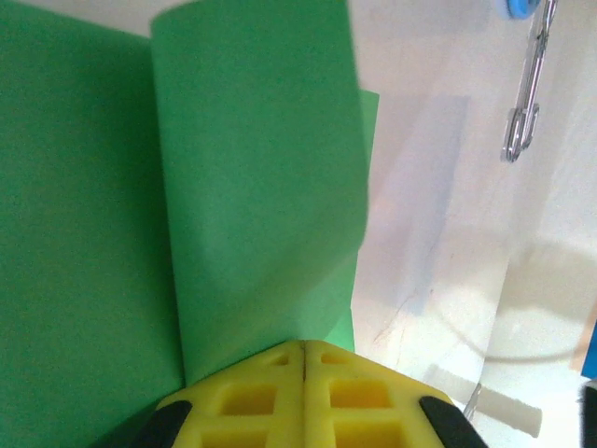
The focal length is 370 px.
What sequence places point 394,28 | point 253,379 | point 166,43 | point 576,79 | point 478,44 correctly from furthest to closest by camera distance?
point 576,79 → point 478,44 → point 394,28 → point 253,379 → point 166,43

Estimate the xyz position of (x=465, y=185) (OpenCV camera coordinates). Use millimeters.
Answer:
(99, -23, 217)

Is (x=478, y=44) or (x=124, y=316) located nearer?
(x=124, y=316)

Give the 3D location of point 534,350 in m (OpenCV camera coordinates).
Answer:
(0.384, 0.207, 0.591)

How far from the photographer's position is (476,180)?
23.9 cm

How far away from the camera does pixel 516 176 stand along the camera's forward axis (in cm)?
39.7

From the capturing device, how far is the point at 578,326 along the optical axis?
559 mm

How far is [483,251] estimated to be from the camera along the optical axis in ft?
1.072

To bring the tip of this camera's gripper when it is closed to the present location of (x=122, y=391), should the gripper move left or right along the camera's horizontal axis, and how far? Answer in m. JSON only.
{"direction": "left", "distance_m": 0.030}

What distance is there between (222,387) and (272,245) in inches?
1.14

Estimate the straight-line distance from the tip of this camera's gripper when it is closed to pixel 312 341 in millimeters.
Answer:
9

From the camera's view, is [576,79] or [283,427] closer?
[283,427]

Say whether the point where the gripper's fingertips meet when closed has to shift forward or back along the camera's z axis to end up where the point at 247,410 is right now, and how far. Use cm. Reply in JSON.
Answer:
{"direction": "back", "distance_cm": 2.1}

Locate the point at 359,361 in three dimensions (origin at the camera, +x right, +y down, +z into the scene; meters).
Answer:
(0.013, 0.029, 0.078)

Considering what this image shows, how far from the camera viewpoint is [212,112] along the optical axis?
0.058m

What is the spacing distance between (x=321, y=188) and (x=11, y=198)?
0.058m

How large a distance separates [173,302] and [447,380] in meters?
0.321

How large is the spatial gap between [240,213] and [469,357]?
426 millimetres

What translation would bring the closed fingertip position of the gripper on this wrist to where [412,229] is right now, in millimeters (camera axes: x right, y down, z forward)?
(47, -32, 62)

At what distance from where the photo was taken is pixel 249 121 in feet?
0.211

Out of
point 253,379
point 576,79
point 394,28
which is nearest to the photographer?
point 253,379

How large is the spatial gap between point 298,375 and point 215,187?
1.58 inches

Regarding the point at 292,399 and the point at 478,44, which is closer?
the point at 292,399

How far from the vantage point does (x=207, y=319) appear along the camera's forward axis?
68 millimetres

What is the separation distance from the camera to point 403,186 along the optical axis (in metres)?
0.136

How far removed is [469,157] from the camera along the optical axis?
0.211 meters

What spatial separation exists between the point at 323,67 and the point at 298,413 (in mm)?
66
